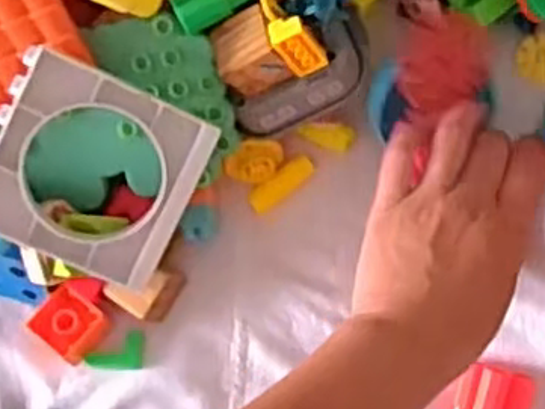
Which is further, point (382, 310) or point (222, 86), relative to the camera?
point (222, 86)

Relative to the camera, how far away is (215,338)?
544 millimetres

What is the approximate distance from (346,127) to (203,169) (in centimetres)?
9.1

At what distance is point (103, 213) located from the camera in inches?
20.98

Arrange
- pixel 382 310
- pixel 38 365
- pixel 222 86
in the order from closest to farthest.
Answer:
pixel 382 310 → pixel 222 86 → pixel 38 365

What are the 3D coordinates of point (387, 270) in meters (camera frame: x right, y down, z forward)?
(0.055, 0.032, 0.471)

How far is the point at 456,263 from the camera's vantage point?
18.28 inches

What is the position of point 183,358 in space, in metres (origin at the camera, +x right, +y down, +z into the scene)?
(-0.048, 0.084, 0.543)

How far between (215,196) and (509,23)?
0.637 feet

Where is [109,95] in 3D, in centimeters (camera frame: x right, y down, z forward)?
(-7.8, -5.2, 48.1)

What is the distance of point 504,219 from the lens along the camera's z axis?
48.4 cm

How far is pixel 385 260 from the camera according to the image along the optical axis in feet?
1.558

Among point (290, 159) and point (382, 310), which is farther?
point (290, 159)

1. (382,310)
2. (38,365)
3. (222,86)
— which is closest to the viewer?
(382,310)

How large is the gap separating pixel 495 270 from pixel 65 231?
214 millimetres

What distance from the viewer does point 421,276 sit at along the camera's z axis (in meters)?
0.463

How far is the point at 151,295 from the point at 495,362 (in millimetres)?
190

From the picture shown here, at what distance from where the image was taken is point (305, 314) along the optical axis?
541 millimetres

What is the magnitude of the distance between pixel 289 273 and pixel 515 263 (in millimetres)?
127

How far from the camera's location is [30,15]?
1.578 ft

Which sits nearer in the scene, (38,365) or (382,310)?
(382,310)

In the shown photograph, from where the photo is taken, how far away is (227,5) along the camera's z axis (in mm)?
485

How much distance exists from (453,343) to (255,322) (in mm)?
124
